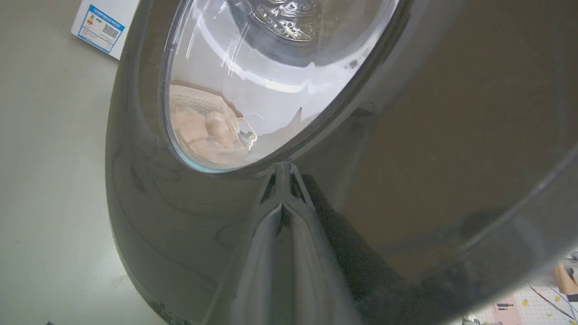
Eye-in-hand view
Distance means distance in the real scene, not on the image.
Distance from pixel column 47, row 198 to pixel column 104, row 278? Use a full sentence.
Pixel column 47, row 198 lies at a distance from pixel column 104, row 278 of about 18.8 cm.
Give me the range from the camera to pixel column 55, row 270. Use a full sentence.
The range from the camera to pixel column 55, row 270 is 37.4 cm.
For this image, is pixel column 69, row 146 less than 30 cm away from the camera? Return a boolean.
False
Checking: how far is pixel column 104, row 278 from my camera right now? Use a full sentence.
The distance from the camera to pixel column 104, row 278 comes out to 42.7 cm.
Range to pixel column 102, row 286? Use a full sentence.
The scene depth at pixel column 102, row 286 is 42.0 cm.
